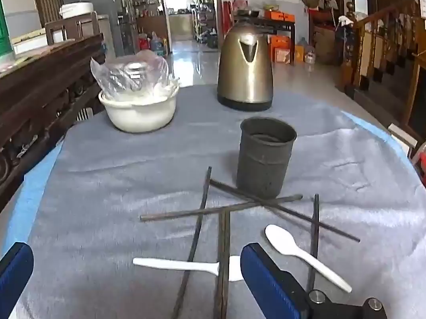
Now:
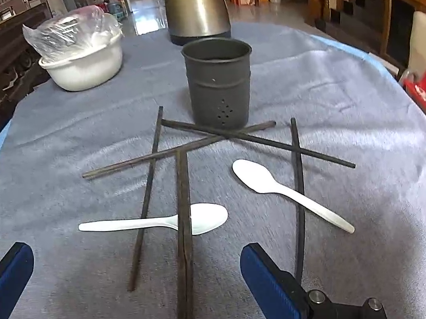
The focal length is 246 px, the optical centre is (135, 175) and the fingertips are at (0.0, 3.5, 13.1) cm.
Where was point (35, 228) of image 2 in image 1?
[87, 254]
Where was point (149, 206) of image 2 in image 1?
[195, 253]
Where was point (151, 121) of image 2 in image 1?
[200, 178]
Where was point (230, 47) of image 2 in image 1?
[280, 129]
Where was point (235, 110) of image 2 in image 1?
[273, 184]
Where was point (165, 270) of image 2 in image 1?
[204, 305]
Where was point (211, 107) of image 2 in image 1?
[255, 179]
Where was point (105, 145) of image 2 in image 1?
[158, 193]
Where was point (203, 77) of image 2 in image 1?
[255, 152]
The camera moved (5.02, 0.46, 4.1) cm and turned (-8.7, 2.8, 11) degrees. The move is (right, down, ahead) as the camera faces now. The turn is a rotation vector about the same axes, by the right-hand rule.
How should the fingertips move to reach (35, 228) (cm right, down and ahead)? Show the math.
Match in image 1: (87, 254)
Lens distortion: too large to triangulate
Depth ≈ 23.5 cm
Right of the camera ≈ -10.4 cm
Down from the camera ≈ 5.6 cm
Offset = (right, down, depth) - fingertips = (-10.4, 5.6, 23.5) - (0.0, 3.5, 13.1) = (-10.4, 2.1, 10.4) cm
Would the fingertips close on that exact spot? no
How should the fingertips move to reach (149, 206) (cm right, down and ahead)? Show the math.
Match in image 1: (195, 253)
Lens distortion: too large to triangulate
Depth ≈ 22.1 cm
Right of the camera = (x - centre x) * depth / focal length = (149 - 135) * 22.1 / 246 = 1.3 cm
Down from the camera = (y - centre y) * depth / focal length = (206 - 175) * 22.1 / 246 = 2.8 cm
Offset = (right, down, depth) - fingertips = (1.3, 2.8, 22.1) - (0.0, 3.5, 13.1) = (1.3, -0.7, 9.0) cm
Would the fingertips close on that exact spot? no
